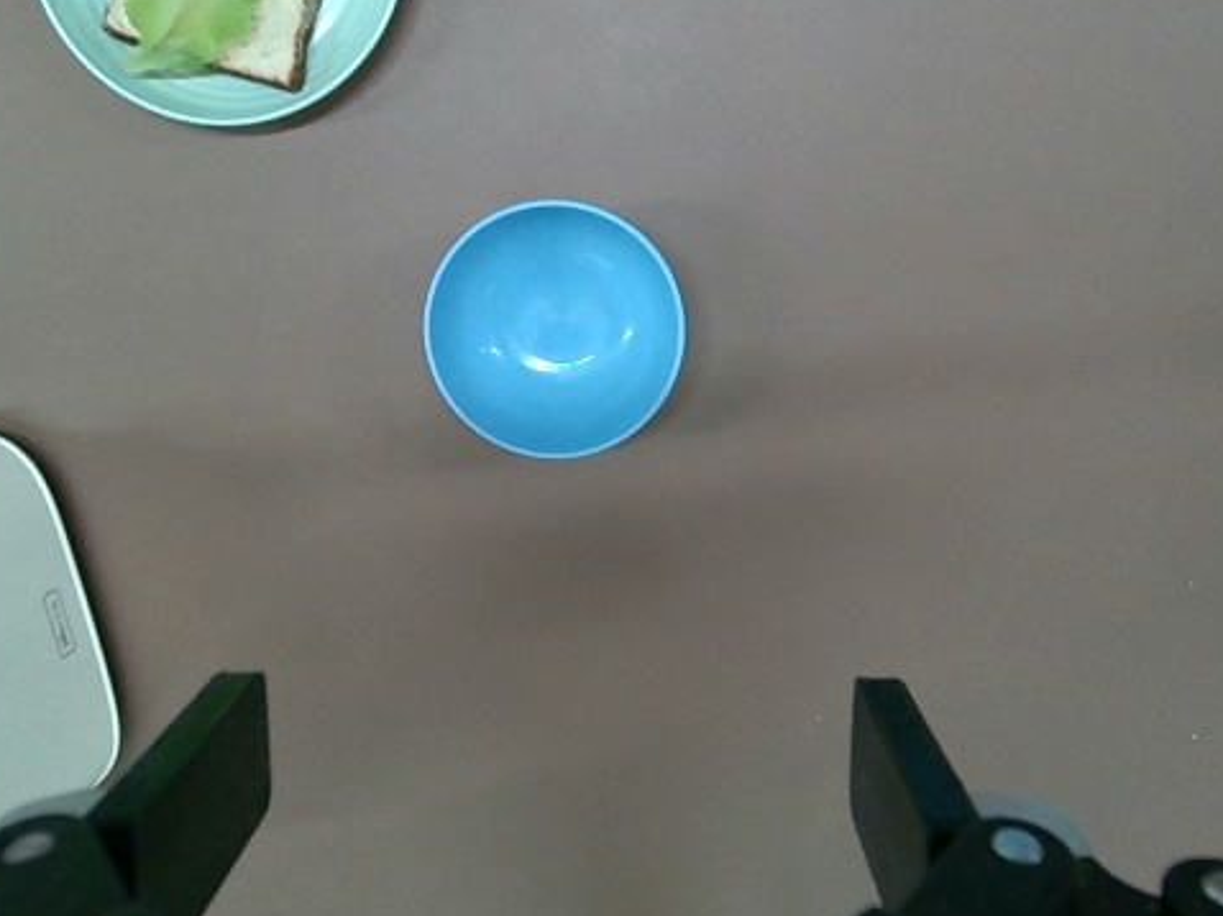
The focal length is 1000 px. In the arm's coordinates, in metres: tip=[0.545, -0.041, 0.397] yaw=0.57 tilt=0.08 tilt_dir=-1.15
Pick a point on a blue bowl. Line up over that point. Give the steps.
Blue bowl: pixel (553, 308)
Going straight down, the gripper lands at: (617, 319)
Gap right in the picture ~ -0.036 m
Gap up in the picture ~ 0.007 m
Picture right, in the arm's axes = (cos(yaw), sin(yaw)) = (cos(0.57), sin(0.57)) = (0.842, 0.540)
Picture up, in the arm's axes = (-sin(yaw), cos(yaw)) = (-0.540, 0.842)
Move = gap right * picture right + gap up * picture up = -0.036 * (0.842, 0.540) + 0.007 * (-0.540, 0.842) = (-0.034, -0.014) m
Target = tip + move = (0.545, -0.041) + (-0.034, -0.014) = (0.511, -0.055) m
Length of the move = sqrt((-0.034)**2 + (-0.014)**2) = 0.037 m
Lined up before moving (within 0.02 m)? 0.037 >= 0.02, so no
